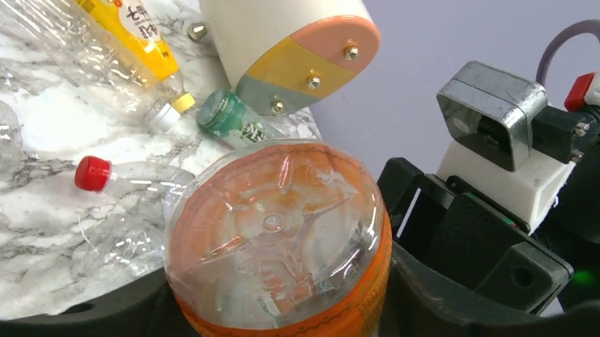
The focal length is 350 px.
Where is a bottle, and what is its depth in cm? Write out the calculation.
Pixel: (97, 62)
Opposite edges: (70, 78), (110, 34)
Size in pixels = √((110 - 70)² + (78 - 34)²) = 59 px
Real size ≈ 6.9 cm
Distance from the camera = focal length · real size / size in pixels = 350 · 6.9 / 59 = 40.9 cm
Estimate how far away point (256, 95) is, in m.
0.54
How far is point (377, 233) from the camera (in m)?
0.10
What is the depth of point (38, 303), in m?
0.28
